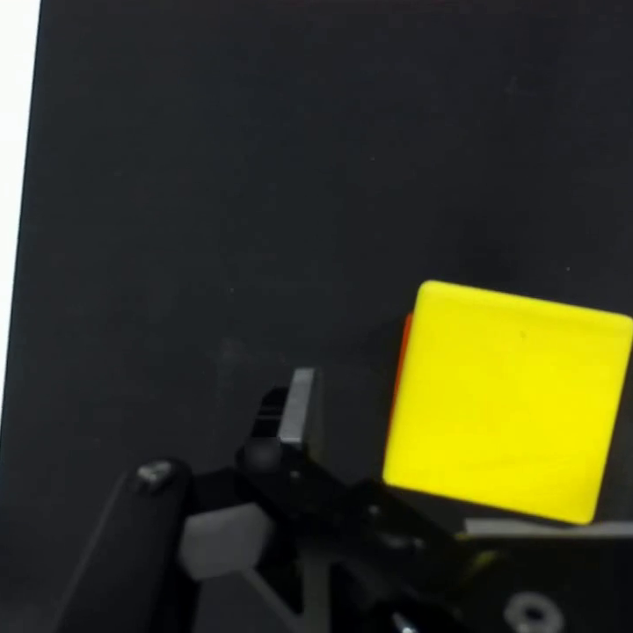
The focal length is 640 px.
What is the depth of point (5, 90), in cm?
26.3
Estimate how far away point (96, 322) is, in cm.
27.3
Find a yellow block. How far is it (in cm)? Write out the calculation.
Pixel: (517, 359)
Endpoints: (401, 378), (613, 422)
Size in the image = sqrt((613 - 401)**2 + (422 - 378)**2) = 217 px
True size ~ 5.6 cm
Depth = focal length * true size / size in the image = 640 * 5.6 / 217 = 16.5 cm
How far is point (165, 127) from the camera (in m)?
0.259
